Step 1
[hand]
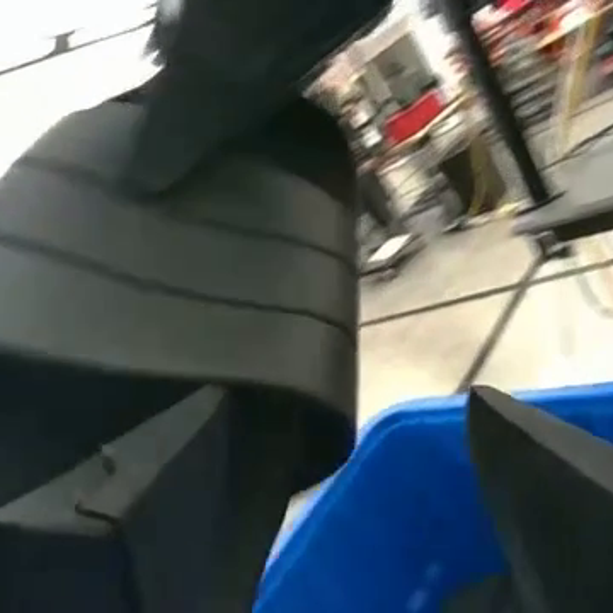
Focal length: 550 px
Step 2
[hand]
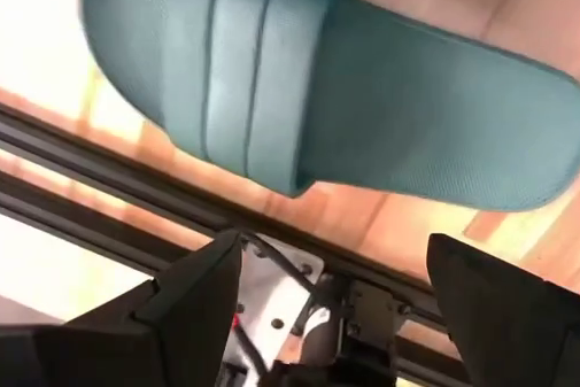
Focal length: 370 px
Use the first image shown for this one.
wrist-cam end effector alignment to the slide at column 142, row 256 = left by 50 mm, then up by 21 mm
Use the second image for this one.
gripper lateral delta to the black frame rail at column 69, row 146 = left by 166 mm
